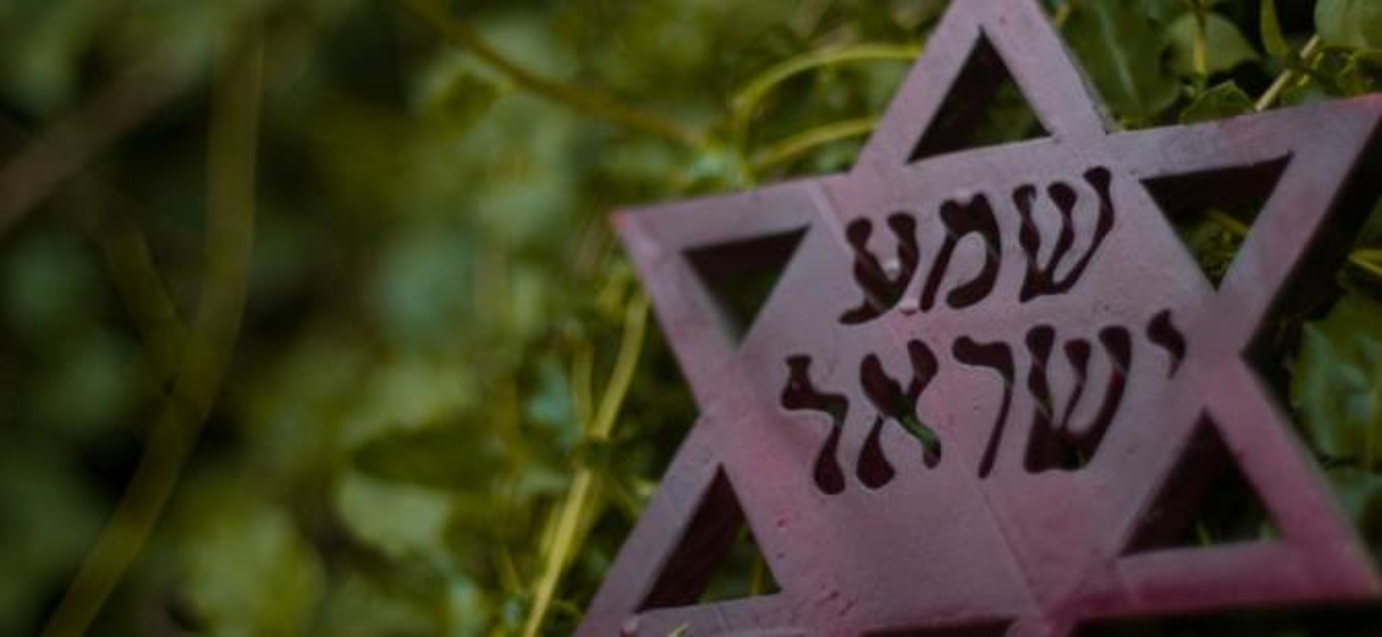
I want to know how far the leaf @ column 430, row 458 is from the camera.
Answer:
about 899 millimetres
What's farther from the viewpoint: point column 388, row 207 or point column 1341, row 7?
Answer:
point column 388, row 207
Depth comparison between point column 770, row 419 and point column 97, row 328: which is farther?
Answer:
point column 97, row 328
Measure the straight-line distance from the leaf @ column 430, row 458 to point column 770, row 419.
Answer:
about 194 millimetres
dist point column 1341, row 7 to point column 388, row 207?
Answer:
about 467 millimetres
